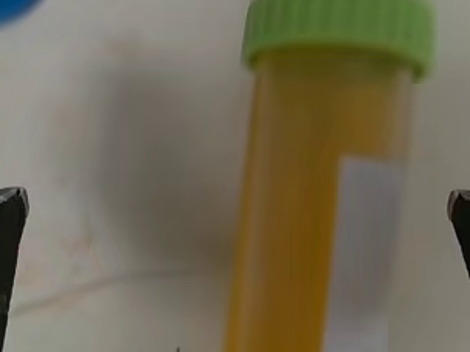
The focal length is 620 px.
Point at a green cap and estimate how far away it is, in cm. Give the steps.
Position in the image: (340, 24)
Endpoints: (247, 16), (433, 31)
Size in the image = √((433 − 247)² + (31 − 16)²) = 187 px
Actual size ≈ 3.4 cm
Distance = focal length × actual size ÷ size in the image = 620 × 3.4 ÷ 187 = 11.3 cm
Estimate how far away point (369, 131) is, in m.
0.108
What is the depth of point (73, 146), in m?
0.136
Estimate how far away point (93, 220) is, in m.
0.134
